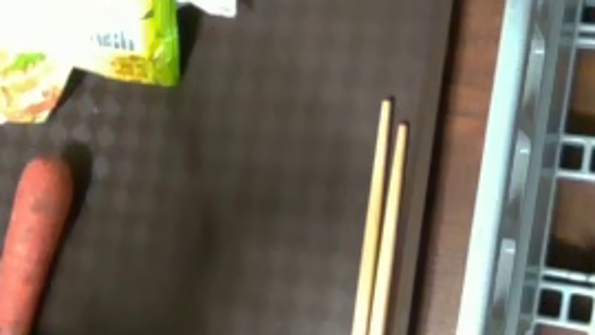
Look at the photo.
distance from camera to the spot at pixel (20, 232)? No need to be exact.
43 centimeters
In the actual world, the spot at pixel (20, 232) is how far from the spot at pixel (283, 239)? No need to be exact.
16 centimeters
What's the depth of the spot at pixel (89, 164) in this frame? No need to be exact.
44 centimeters
Estimate the camera's range to the spot at pixel (89, 56). No need to be exact.
42 centimeters
Along the viewing direction, how far away is the spot at pixel (485, 113)? No need to be exact.
34 centimeters
Say the depth of the spot at pixel (369, 192). No need to be exact.
36 centimeters
Find the distance between the spot at pixel (283, 239) and the camera. No need to be exact.
38 centimeters
Looking at this photo, what's the depth of the spot at pixel (474, 124)? No need to be exact.
34 centimeters
